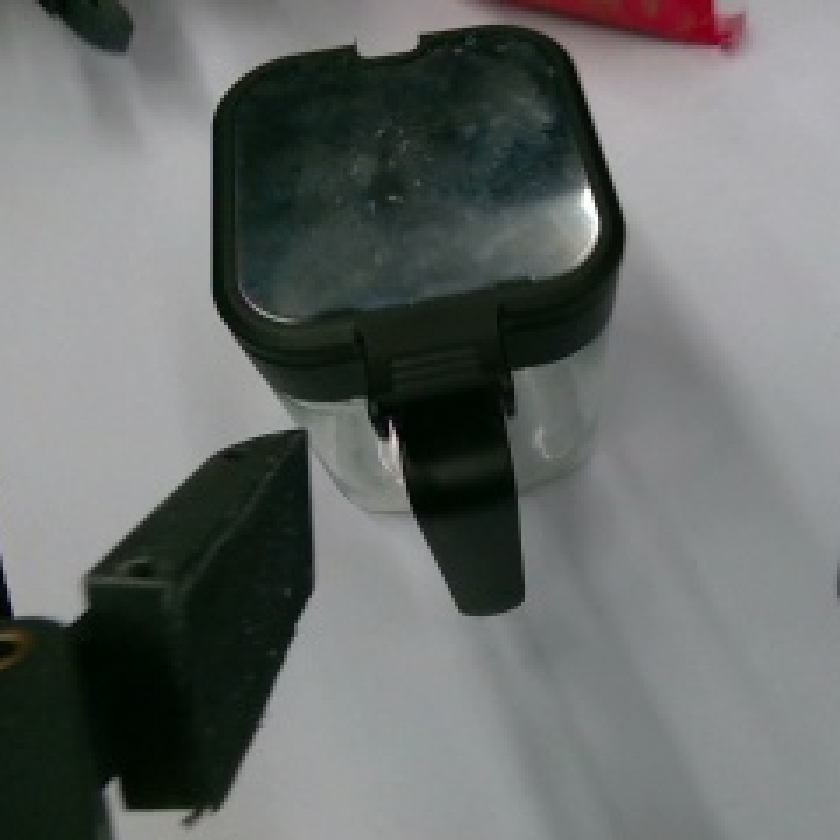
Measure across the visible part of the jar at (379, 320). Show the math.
Actual size ≈ 6.7 cm
Endpoints: (225, 320), (607, 320)
Apparent size = 607 − 225 = 382 px
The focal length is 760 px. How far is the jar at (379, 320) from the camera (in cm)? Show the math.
Depth = focal length × actual size ÷ apparent size = 760 × 6.7 ÷ 382 = 13.3 cm
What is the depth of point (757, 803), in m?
0.170
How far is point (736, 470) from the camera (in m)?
0.207
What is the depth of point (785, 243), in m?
0.240
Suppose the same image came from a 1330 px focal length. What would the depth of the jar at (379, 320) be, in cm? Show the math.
Depth = focal length × actual size ÷ apparent size = 1330 × 6.7 ÷ 382 = 23.3 cm
